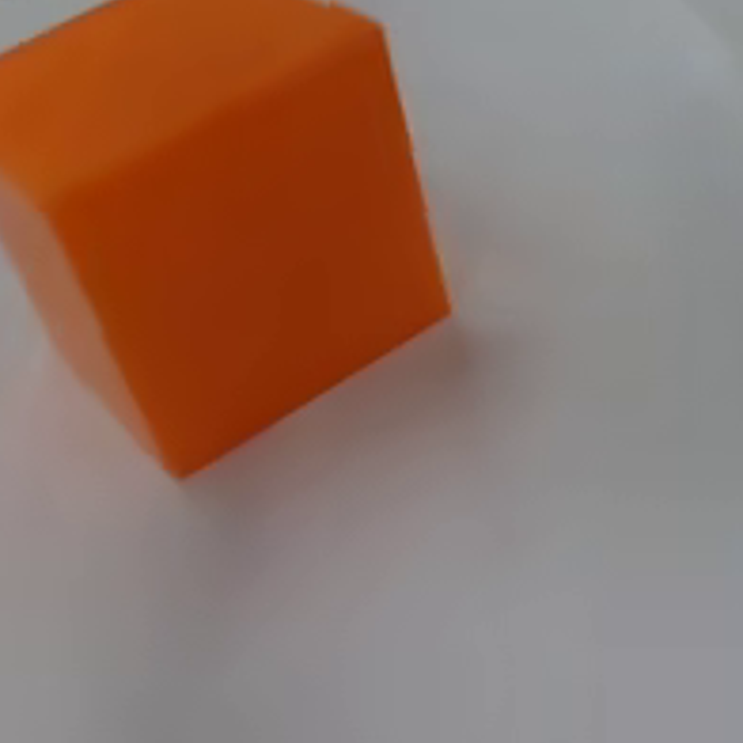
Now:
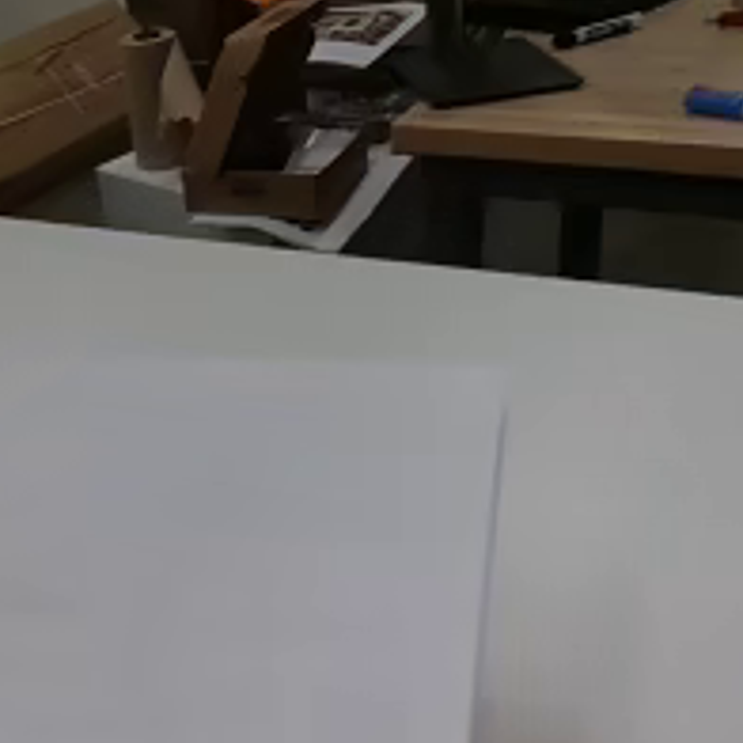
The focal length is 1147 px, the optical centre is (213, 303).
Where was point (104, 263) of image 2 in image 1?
out of view
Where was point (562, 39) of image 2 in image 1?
out of view
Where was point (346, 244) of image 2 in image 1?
hidden
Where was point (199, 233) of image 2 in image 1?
out of view
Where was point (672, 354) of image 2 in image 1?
out of view
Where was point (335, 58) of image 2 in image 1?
out of view
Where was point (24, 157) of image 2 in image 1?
out of view
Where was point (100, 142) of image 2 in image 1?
out of view
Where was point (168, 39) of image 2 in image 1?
out of view
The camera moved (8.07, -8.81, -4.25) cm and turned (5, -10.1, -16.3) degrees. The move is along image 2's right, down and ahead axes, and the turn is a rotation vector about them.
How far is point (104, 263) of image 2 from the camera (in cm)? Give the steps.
Same point in image 1: out of view, so can't triangulate
Estimated depth ≈ 71.5 cm
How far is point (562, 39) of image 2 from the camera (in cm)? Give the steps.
Same point in image 1: out of view, so can't triangulate
Estimated depth ≈ 135.2 cm
